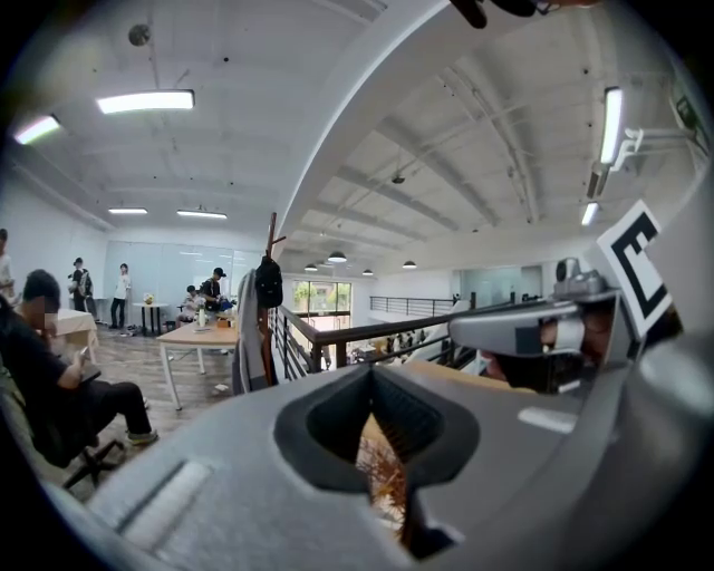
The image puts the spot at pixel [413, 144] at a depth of 7 feet.
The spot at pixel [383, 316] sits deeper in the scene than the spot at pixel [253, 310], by 20 feet.
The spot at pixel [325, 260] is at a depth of 23 feet.
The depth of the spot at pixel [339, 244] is 22 feet.
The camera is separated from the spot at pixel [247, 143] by 7 feet.
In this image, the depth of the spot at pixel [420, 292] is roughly 22 feet.
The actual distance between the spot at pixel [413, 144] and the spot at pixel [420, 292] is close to 18 feet.
